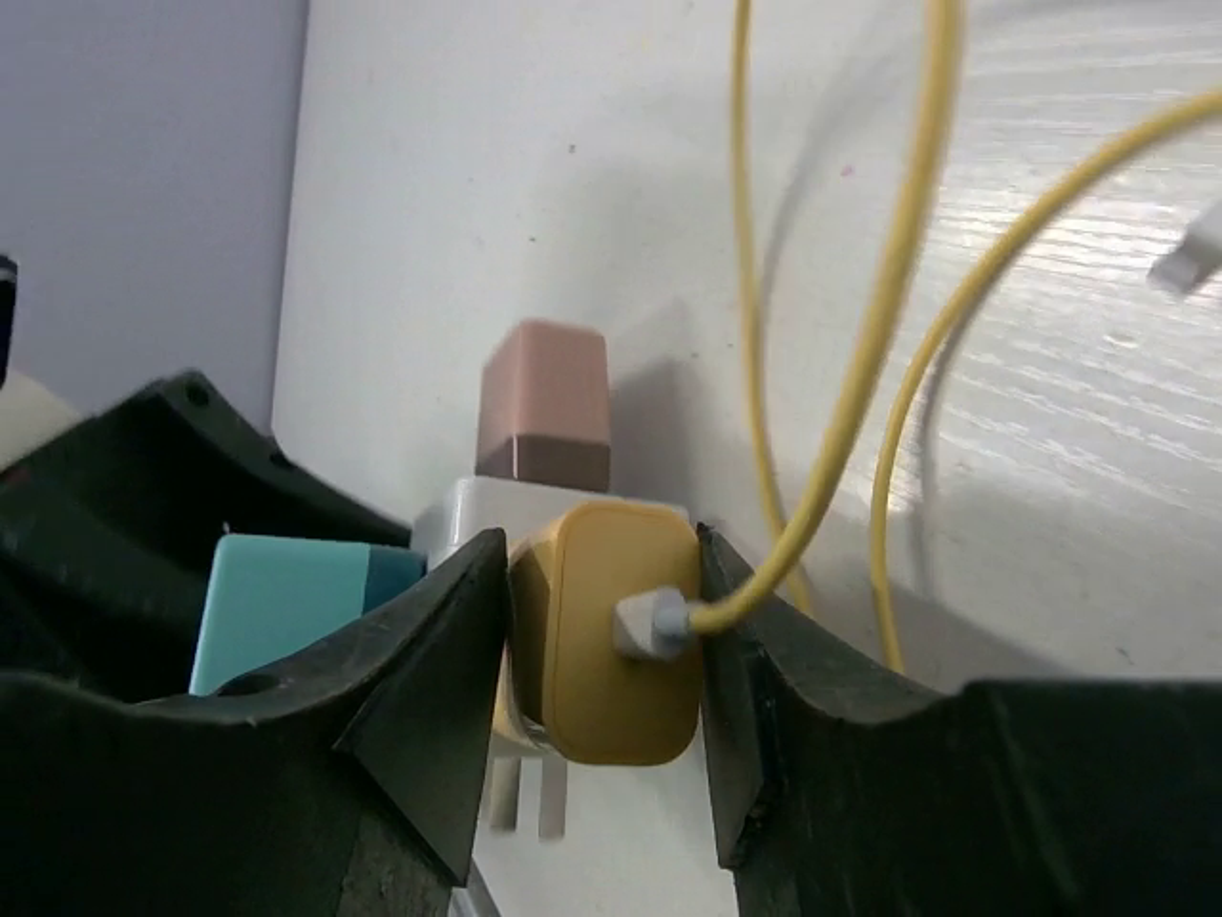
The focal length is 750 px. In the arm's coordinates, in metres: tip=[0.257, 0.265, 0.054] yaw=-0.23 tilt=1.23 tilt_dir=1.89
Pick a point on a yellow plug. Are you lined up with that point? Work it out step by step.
Yellow plug: at (608, 707)
Where the gripper would land if it went straight down: (767, 540)
Gap right in the picture ≈ 0.023 m (as if seen from straight overhead; perspective puts the point's pixel left of the landing spot)
Gap up in the picture ≈ -0.023 m
Picture right, in the arm's axes = (cos(yaw), sin(yaw)) = (cos(-0.23), sin(-0.23)) = (0.974, -0.228)
Picture up, in the arm's axes = (-sin(yaw), cos(yaw)) = (0.228, 0.974)
Move = gap right · picture right + gap up · picture up = 0.023 · (0.974, -0.228) + (-0.023) · (0.228, 0.974) = (0.017, -0.028) m
Target = tip + move = (0.257, 0.265) + (0.017, -0.028) = (0.274, 0.237) m
Distance to move = √(0.017² + (-0.028)²) = 0.033 m
Lined up (within 0.02 m)? 0.033 ≥ 0.02, so no
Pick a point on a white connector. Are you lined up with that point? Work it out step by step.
White connector: at (1194, 258)
Where the gripper would land if it went straight down: (767, 540)
Gap right in the picture ≈ 0.085 m
Gap up in the picture ≈ 0.045 m
Picture right, in the arm's axes = (cos(yaw), sin(yaw)) = (cos(-0.23), sin(-0.23)) = (0.974, -0.228)
Picture up, in the arm's axes = (-sin(yaw), cos(yaw)) = (0.228, 0.974)
Move = gap right · picture right + gap up · picture up = 0.085 · (0.974, -0.228) + 0.045 · (0.228, 0.974) = (0.093, 0.024) m
Target = tip + move = (0.257, 0.265) + (0.093, 0.024) = (0.350, 0.289) m
Distance to move = √(0.093² + 0.024²) = 0.096 m
Lined up (within 0.02 m)? 0.096 ≥ 0.02, so no
